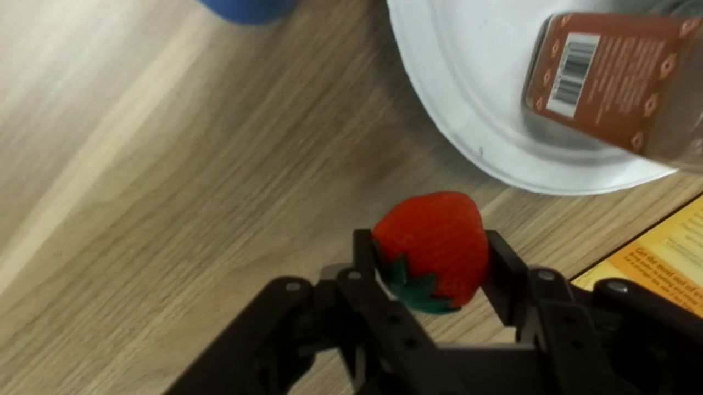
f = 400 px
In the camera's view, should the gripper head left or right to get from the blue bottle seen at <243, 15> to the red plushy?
Right.
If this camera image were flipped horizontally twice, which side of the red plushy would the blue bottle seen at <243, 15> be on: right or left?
Left.
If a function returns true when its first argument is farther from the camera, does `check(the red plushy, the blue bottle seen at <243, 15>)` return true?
Yes.
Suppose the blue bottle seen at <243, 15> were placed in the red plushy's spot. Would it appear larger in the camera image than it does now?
No.
